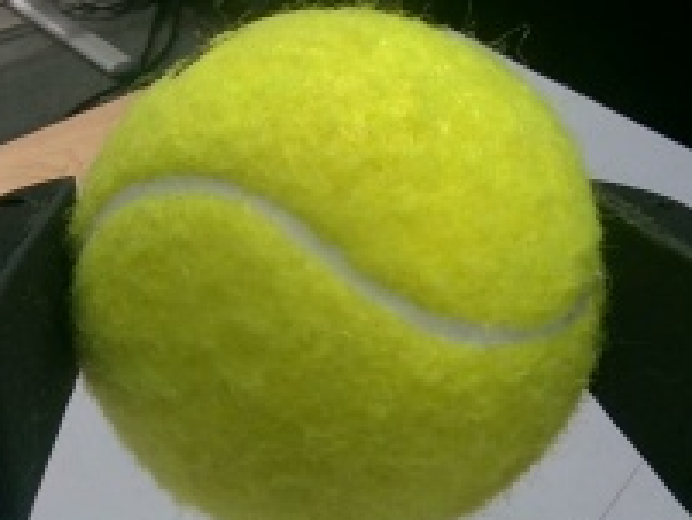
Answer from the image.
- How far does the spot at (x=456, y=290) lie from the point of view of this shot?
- 3 inches
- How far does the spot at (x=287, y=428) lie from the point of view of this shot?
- 3 inches
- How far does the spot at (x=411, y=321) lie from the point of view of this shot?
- 3 inches
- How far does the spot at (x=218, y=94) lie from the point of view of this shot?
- 3 inches
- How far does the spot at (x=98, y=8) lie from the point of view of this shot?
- 80 inches
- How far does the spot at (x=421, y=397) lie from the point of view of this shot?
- 3 inches
